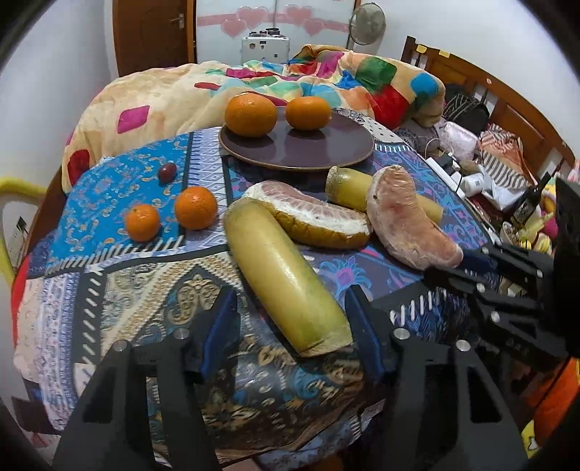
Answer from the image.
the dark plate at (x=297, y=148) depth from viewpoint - 26 cm.
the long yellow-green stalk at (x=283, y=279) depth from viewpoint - 12 cm.
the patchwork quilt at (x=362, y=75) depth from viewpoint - 62 cm.
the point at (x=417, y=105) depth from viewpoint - 52 cm.
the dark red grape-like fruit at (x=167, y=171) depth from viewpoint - 21 cm.
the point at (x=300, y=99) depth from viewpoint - 26 cm.
